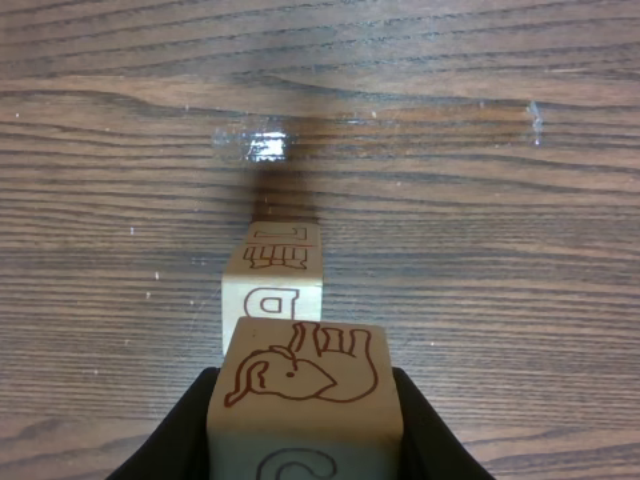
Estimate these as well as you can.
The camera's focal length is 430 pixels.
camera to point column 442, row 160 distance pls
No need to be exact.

0.18 meters.

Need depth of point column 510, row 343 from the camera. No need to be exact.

0.20 meters.

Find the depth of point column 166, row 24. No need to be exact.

0.16 meters.

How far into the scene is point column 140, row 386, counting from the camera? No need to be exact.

0.21 meters.

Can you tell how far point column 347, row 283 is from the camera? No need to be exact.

0.19 meters.

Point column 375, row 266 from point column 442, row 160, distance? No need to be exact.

0.05 meters.

